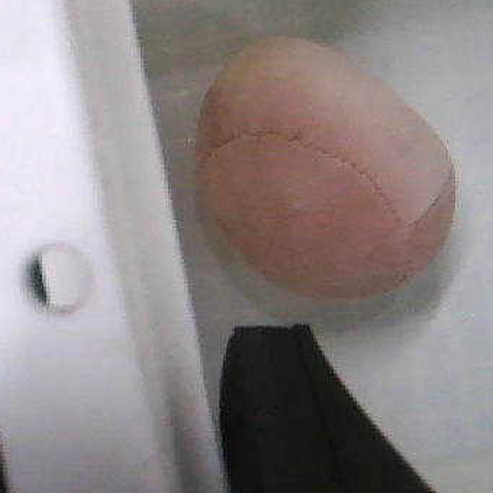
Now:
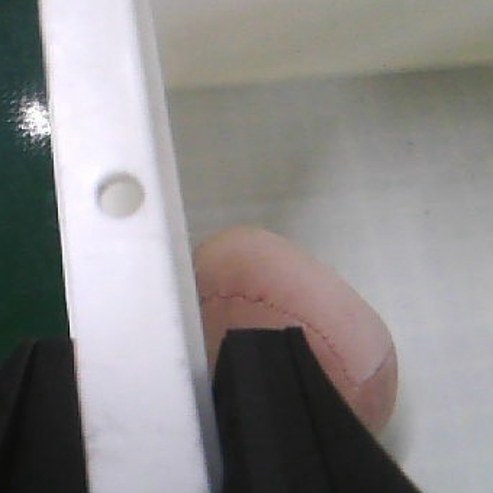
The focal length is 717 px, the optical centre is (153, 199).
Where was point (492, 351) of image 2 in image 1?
out of view
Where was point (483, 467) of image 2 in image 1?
out of view
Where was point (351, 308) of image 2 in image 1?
[404, 139]
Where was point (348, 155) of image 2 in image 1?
out of view
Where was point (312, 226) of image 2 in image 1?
[361, 16]
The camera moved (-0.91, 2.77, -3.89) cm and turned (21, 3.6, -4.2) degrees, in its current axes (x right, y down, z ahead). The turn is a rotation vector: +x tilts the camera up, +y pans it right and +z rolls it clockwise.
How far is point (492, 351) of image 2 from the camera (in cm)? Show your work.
Same point in image 1: out of view, so can't triangulate
Depth by eye ≈ 32.3 cm
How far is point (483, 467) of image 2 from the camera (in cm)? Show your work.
Same point in image 1: out of view, so can't triangulate
Depth by eye ≈ 30.6 cm
